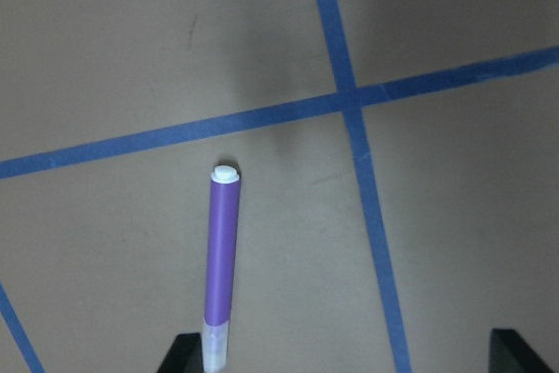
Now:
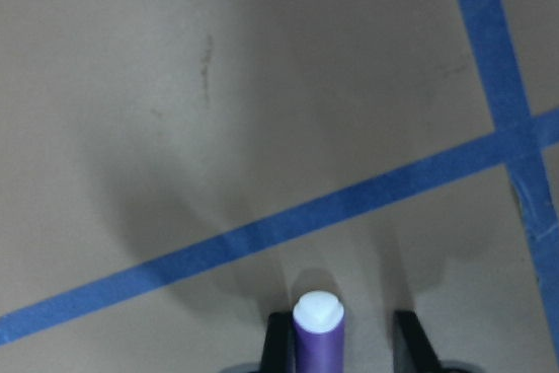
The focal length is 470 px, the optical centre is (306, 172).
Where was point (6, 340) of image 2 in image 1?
[53, 166]
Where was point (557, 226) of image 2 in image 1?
[369, 154]
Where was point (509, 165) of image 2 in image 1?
[344, 113]
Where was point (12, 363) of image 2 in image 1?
[53, 182]
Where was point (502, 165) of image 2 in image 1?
[341, 112]
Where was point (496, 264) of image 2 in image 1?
[334, 171]
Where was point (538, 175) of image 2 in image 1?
[359, 122]
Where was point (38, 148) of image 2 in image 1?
[98, 56]
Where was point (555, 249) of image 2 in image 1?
[368, 168]
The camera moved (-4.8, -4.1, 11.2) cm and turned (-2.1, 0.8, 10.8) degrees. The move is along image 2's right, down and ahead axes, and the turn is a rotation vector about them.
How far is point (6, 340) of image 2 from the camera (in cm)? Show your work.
Match in image 1: (53, 166)
Lens distortion: small
With the camera's turn undone = (53, 166) rotated by (2.1, -0.8, -10.8) degrees = (46, 197)
Disparity in y = 197 - 340 = -143 px
Pixels from centre = 197 - 172 = 25 px
Depth = (focal length * move down - pixels from centre * move ahead) / disparity = (470 * (-4.1) - 25 * 11.2) / (-143) = (-1927 - 280) / (-143) = -2207 / (-143) = 15.4 cm
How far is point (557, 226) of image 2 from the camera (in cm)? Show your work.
Match in image 1: (369, 154)
Lens distortion: small
With the camera's turn undone = (369, 154) rotated by (2.1, -0.8, -10.8) degrees = (356, 126)
Disparity in x = 356 - 557 = -201 px
Pixels from centre = 356 - 306 = 50 px
Depth = (focal length * move right - pixels from centre * move ahead) / disparity = (470 * (-4.8) - 50 * 11.2) / (-201) = (-2256 - 560) / (-201) = -2816 / (-201) = 14.0 cm
